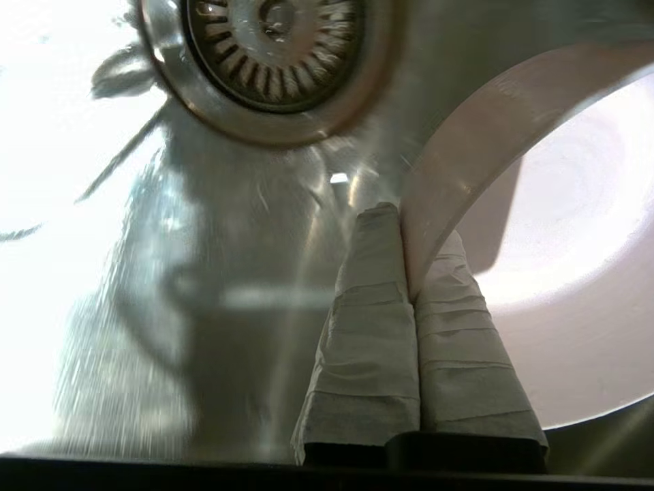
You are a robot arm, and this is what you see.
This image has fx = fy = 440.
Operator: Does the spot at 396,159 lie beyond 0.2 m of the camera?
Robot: Yep.
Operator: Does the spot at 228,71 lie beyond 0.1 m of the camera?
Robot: Yep.
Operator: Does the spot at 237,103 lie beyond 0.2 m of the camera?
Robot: Yep.
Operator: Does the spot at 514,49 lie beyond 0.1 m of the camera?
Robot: Yep.
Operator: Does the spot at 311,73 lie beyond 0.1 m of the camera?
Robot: Yep.
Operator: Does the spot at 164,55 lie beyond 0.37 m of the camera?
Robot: Nope.
